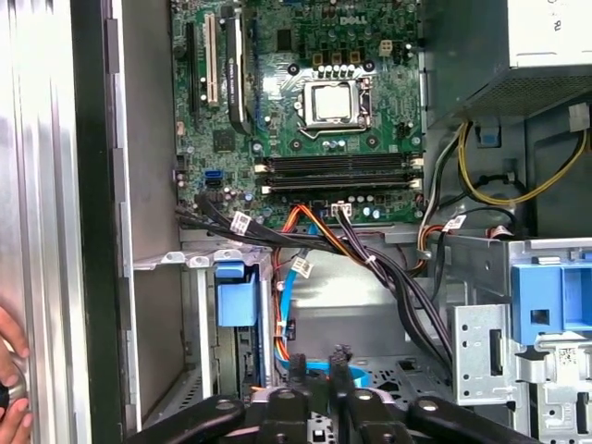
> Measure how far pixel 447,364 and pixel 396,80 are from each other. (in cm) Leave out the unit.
26.5
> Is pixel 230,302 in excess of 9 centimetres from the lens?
Yes.
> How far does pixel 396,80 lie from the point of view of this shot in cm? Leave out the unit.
36.2
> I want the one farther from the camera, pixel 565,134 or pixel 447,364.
pixel 565,134
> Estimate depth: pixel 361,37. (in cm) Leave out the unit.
36.1
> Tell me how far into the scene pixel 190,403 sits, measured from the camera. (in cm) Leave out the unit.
27.9
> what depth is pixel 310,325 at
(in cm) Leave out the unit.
38.4
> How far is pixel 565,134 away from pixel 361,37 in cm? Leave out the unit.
20.6
